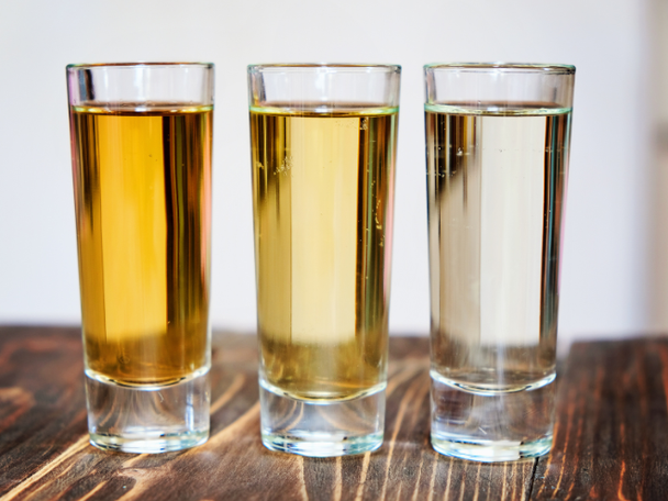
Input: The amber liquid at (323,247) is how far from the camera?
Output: 34.5 cm
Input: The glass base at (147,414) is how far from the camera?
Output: 35.6 cm
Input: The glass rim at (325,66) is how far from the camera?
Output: 33.8 cm
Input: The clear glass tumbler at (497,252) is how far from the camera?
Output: 34.2 cm
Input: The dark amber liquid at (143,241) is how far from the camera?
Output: 34.8 cm
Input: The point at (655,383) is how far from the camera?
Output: 40.8 cm
